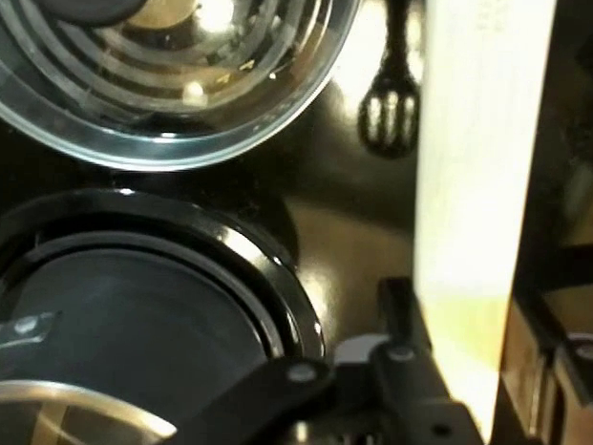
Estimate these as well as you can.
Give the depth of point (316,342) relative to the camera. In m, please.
approx. 0.421 metres
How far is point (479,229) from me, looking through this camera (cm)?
approx. 14.5 centimetres
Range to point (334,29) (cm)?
approx. 31.9 centimetres
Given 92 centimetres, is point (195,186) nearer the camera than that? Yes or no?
yes
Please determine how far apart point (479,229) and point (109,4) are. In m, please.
approx. 0.174 metres
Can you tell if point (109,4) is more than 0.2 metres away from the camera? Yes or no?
yes
